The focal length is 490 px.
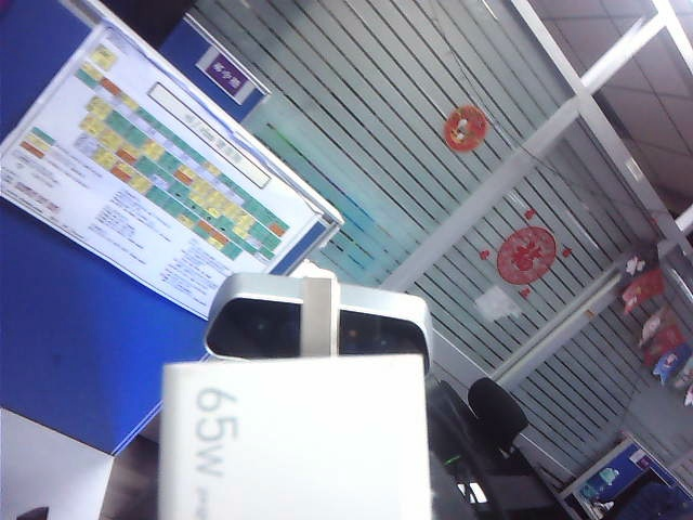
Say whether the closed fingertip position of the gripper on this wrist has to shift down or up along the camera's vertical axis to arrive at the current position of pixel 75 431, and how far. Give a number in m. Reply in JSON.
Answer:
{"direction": "down", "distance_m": 0.134}

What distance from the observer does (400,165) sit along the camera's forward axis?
3.762 feet

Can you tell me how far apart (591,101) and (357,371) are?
1.191 m

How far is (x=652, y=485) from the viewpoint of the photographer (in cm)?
163.7

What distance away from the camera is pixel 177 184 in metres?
0.427

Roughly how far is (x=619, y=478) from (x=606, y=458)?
0.399 feet

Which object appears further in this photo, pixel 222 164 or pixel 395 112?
pixel 395 112

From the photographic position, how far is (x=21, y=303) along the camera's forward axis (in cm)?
43.2

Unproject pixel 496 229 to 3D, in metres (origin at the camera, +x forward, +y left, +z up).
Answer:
(1.249, -0.356, 0.081)

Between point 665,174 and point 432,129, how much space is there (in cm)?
91.8

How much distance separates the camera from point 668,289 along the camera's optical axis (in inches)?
51.70

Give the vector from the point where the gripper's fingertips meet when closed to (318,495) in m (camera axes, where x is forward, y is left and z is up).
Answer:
(-0.020, -0.004, 0.002)

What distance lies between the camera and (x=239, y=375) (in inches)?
2.95

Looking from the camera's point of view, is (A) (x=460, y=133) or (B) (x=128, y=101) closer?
(B) (x=128, y=101)

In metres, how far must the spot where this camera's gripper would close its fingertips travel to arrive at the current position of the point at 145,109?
0.377

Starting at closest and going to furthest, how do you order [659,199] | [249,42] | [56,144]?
[56,144] → [249,42] → [659,199]

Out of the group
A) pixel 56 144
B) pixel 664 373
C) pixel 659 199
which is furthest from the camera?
pixel 664 373

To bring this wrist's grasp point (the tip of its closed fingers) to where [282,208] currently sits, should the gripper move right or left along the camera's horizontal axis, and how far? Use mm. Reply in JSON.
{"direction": "left", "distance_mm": 60}

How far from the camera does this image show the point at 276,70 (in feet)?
3.394

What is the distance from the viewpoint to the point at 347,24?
3.312 ft

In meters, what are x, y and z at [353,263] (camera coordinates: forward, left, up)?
(1.241, 0.007, -0.007)

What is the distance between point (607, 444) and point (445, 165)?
3.672 ft

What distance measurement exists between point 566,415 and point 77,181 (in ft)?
5.022

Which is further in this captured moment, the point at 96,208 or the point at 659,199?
the point at 659,199

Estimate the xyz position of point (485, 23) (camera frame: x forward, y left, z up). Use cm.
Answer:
(103.4, -27.1, 49.8)

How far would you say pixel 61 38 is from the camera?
0.363 metres

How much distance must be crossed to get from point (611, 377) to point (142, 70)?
5.022ft
